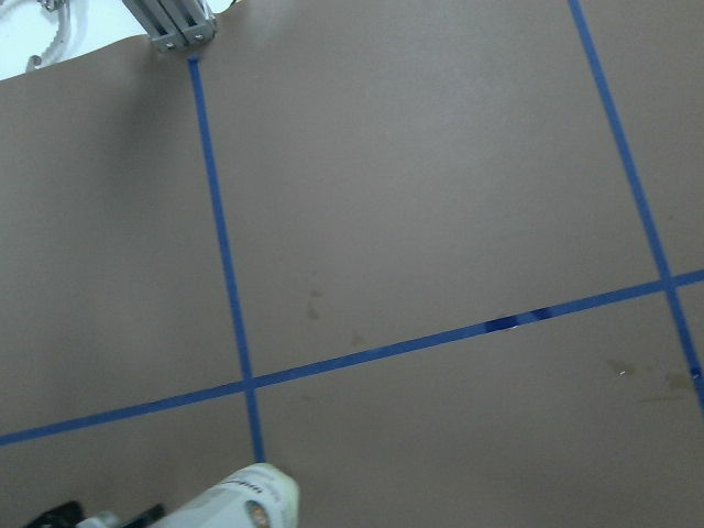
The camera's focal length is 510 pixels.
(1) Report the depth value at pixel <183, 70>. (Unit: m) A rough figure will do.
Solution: 0.55
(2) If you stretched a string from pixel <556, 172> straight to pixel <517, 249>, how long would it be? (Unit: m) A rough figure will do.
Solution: 0.08
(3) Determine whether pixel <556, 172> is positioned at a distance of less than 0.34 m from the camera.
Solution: no
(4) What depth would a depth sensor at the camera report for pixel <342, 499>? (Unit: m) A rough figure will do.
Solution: 0.45
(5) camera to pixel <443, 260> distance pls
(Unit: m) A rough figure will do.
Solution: 0.48
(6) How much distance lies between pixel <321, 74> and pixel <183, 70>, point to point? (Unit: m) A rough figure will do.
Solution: 0.15
